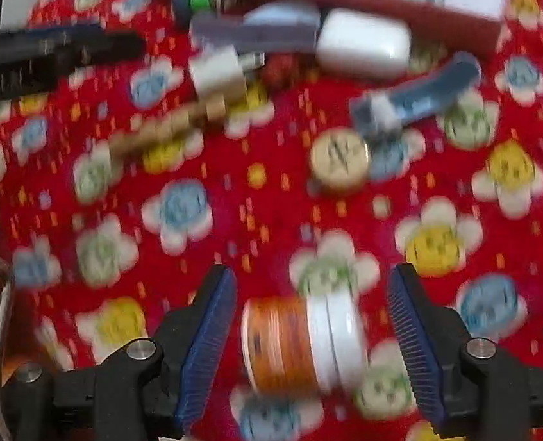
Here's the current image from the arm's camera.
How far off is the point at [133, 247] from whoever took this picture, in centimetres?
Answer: 20.5 centimeters
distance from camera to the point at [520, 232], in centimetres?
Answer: 15.8 centimeters
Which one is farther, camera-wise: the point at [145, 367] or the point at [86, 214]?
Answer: the point at [86, 214]
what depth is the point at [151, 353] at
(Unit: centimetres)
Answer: 8.1 centimeters
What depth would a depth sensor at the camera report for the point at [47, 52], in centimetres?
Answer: 12.0 centimeters
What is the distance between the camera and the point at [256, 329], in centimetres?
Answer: 14.5 centimeters
